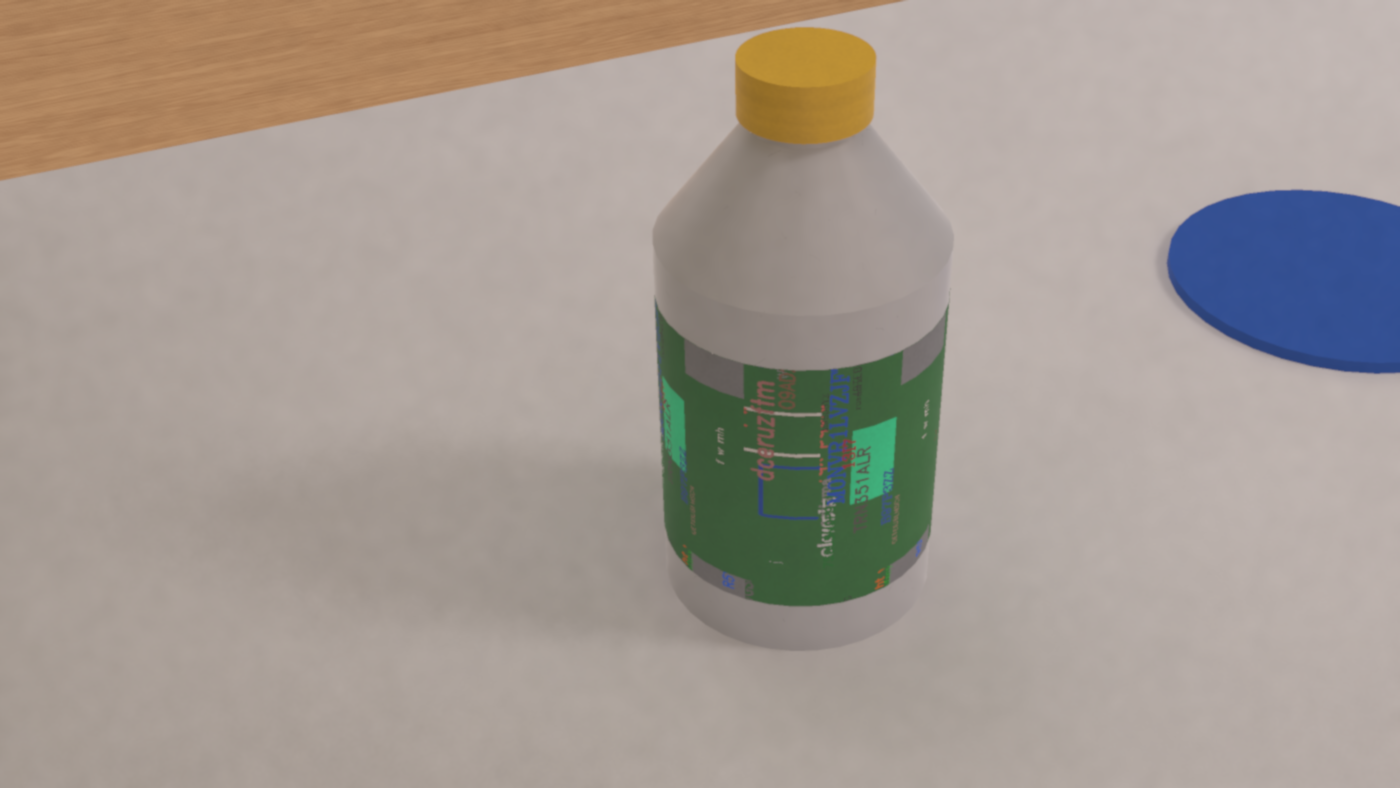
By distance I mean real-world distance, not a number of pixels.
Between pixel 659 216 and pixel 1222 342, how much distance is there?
0.215 meters

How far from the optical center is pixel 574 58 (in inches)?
83.52

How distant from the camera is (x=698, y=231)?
36.1 centimetres

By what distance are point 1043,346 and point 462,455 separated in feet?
0.592

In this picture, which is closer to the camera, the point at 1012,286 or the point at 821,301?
the point at 821,301

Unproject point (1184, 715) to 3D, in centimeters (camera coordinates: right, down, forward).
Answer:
(11.3, 7.5, 38.9)

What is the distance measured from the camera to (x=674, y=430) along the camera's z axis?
391 millimetres

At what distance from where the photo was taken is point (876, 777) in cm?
37.6

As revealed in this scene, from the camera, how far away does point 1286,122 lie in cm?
62.8

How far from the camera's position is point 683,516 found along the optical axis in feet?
1.323

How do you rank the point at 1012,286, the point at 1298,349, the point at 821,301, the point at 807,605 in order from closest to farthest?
1. the point at 821,301
2. the point at 807,605
3. the point at 1298,349
4. the point at 1012,286

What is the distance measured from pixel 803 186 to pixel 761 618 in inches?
4.42

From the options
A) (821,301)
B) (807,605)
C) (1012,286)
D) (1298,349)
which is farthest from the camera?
(1012,286)

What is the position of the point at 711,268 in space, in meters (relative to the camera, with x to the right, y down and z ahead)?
(0.002, -0.027, 0.357)

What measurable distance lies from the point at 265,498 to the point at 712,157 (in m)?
0.174

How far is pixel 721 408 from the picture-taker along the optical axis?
0.372m

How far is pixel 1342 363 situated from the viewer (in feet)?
1.629

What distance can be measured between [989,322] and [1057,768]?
182 millimetres

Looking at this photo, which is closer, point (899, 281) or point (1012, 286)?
point (899, 281)

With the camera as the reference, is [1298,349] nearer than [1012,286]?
Yes

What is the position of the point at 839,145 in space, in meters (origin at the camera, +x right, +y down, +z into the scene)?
(0.030, -0.053, 0.352)

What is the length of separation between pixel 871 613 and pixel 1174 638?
0.247ft

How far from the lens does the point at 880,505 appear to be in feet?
1.271
